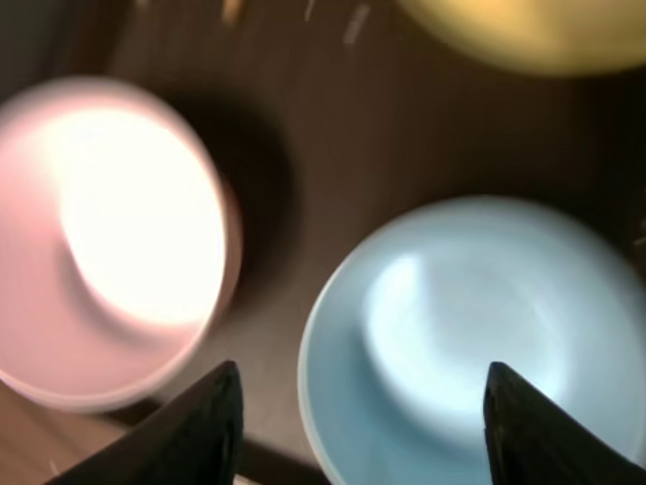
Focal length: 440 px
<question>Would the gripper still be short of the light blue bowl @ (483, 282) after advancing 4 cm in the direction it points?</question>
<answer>yes</answer>
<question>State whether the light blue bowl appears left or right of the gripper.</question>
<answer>right</answer>
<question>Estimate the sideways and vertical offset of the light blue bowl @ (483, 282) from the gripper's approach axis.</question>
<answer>5.5 cm to the right / 2.7 cm down</answer>
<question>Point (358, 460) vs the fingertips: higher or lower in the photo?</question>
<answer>lower</answer>
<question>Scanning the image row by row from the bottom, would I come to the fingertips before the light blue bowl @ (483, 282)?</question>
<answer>yes</answer>
